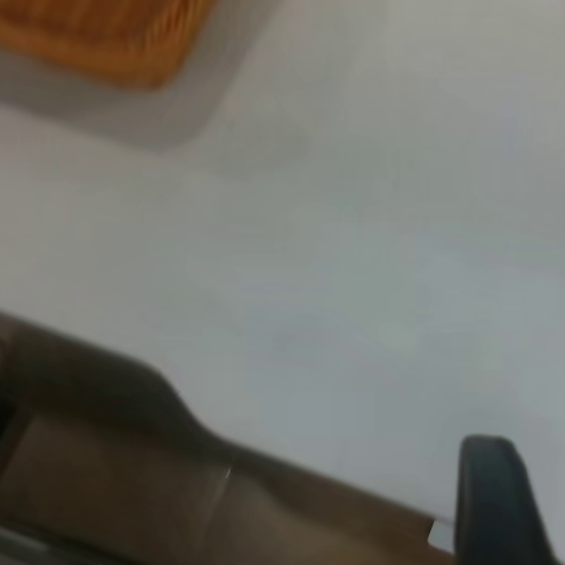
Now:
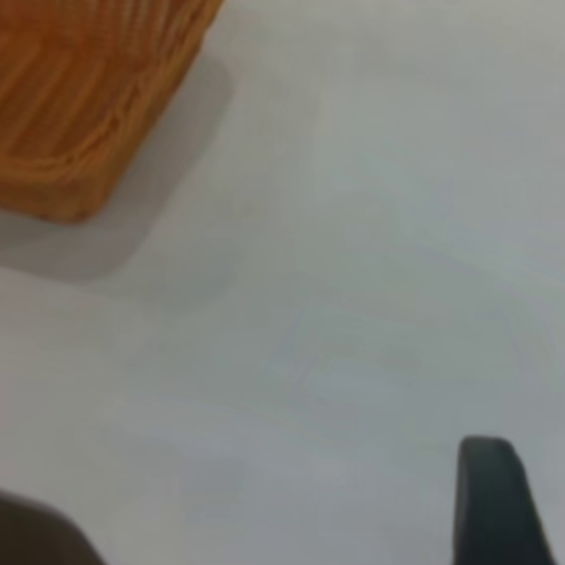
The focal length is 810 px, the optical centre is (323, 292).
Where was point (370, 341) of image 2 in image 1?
[441, 221]
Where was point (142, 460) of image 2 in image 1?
[221, 333]
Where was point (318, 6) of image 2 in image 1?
out of view
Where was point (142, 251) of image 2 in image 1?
[217, 124]
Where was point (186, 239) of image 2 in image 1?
[260, 112]
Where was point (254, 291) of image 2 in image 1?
[327, 168]
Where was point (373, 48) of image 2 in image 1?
out of view
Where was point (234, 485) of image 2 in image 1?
[305, 359]
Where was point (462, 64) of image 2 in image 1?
out of view
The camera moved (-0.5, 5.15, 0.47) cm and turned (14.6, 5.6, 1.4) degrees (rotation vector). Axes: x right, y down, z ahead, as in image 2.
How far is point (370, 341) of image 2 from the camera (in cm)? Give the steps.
In image 1: (441, 221)
Lens distortion: small
Without the rotation = (441, 221) rotated by (-14.6, -5.6, -1.4) degrees = (362, 427)
Parallax in y = 427 - 341 = 86 px
Pixels from centre = 427 - 292 = 135 px
Depth = (focal length · move down - pixels from centre · move ahead) / parallax = (810 · 5.15 - 135 · 0.47) / 86 = (4171.5 - 63.45) / 86 = 4108.05 / 86 = 47.8 cm
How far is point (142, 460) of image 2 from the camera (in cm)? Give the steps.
In image 1: (221, 333)
Lens distortion: small
Without the rotation = (221, 333) rotated by (-14.6, -5.6, -1.4) degrees = (136, 554)
Parallax in y = 554 - 460 = 94 px
Pixels from centre = 554 - 292 = 262 px
Depth = (focal length · move down - pixels from centre · move ahead) / parallax = (810 · 5.15 - 262 · 0.47) / 94 = (4171.5 - 123.14) / 94 = 4048.36 / 94 = 43.1 cm
